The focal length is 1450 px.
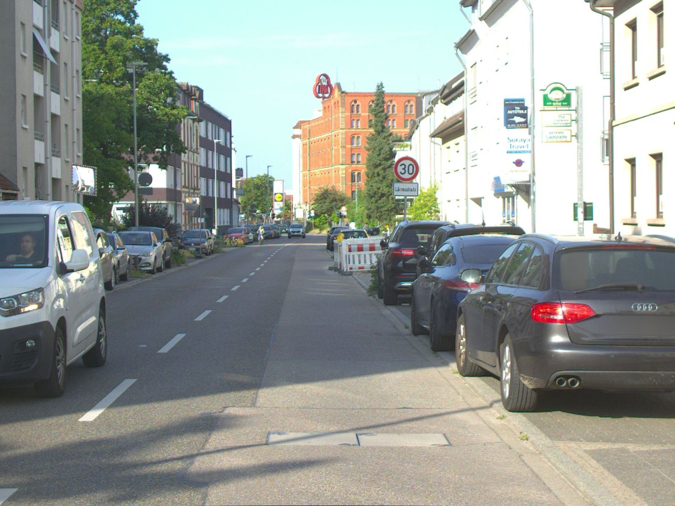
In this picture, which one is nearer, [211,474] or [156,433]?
[211,474]

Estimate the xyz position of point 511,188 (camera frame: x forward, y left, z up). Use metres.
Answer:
(54.31, -6.53, 2.39)

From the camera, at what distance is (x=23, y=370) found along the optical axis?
41.0 feet

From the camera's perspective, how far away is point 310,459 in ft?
30.7

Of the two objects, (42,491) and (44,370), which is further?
(44,370)

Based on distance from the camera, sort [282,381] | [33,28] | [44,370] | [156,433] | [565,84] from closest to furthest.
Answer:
[156,433]
[44,370]
[282,381]
[565,84]
[33,28]

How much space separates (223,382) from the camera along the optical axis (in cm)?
1394

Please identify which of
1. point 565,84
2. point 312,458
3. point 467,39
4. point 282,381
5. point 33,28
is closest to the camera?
point 312,458

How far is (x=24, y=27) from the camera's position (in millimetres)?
53960

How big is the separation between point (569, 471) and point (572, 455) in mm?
459

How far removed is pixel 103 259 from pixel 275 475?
573 cm

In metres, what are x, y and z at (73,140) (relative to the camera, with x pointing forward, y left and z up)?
(64.13, 11.74, 4.97)

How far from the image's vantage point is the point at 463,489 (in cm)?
835

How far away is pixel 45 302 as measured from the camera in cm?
1297

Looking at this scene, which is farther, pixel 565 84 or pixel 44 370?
pixel 565 84

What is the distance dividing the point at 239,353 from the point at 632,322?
7.10 meters

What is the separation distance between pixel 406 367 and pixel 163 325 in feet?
22.5

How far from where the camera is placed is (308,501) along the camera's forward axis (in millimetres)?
7940

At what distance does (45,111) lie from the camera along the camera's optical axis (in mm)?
57043

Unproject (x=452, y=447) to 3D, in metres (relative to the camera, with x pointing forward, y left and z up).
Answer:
(10.06, -0.80, -1.34)

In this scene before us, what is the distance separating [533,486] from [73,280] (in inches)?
239

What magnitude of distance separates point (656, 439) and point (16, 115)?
46444 millimetres

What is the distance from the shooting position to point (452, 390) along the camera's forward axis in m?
13.3
